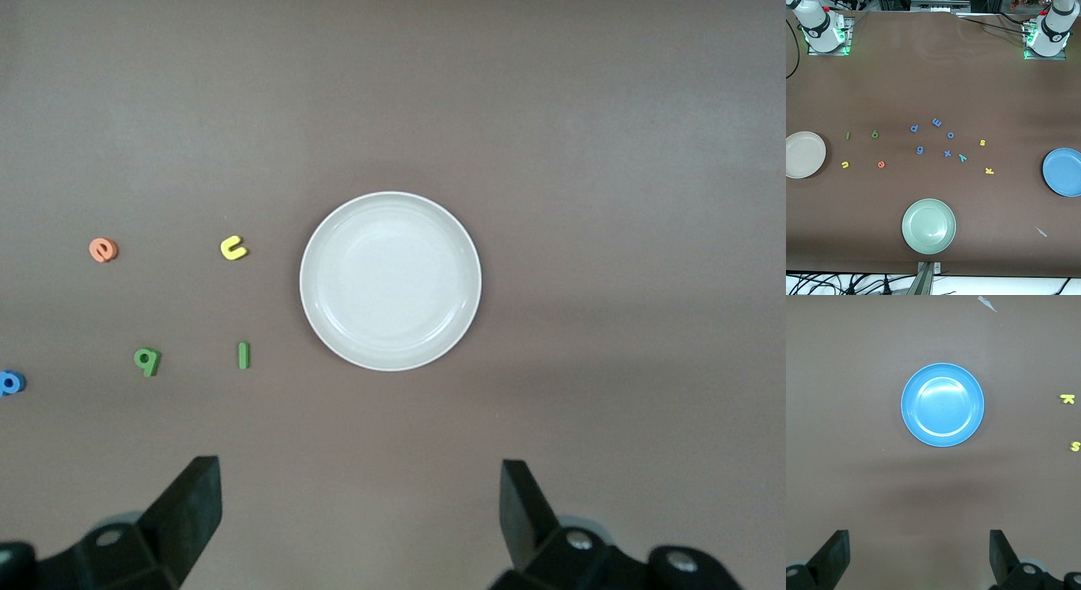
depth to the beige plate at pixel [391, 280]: 53.8 cm
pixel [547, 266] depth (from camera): 54.3 cm
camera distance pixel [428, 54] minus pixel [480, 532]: -10.9 cm
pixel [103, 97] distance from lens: 50.1 cm
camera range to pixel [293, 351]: 55.8 cm
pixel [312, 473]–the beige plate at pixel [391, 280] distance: 26.2 cm
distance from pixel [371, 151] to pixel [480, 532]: 49.0 cm
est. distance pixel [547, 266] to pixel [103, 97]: 51.9 cm
